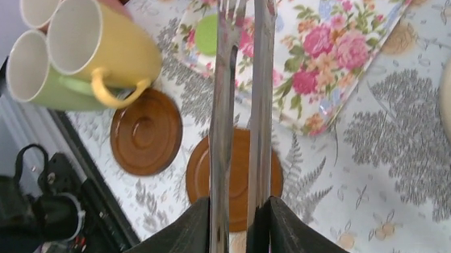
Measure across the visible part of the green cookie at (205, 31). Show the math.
Real size ≈ 4.4 cm
Edges: (205, 55), (206, 16)
Size in the image = √((206 − 205)² + (55 − 16)²) = 39 px
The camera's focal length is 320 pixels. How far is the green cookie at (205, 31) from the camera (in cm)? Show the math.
Distance from the camera = focal length × real size ÷ size in the image = 320 × 4.4 ÷ 39 = 36.1 cm
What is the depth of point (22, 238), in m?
0.349
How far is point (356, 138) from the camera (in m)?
0.285
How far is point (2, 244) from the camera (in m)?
0.334
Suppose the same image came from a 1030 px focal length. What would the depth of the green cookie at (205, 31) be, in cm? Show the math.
Distance from the camera = focal length × real size ÷ size in the image = 1030 × 4.4 ÷ 39 = 116.2 cm
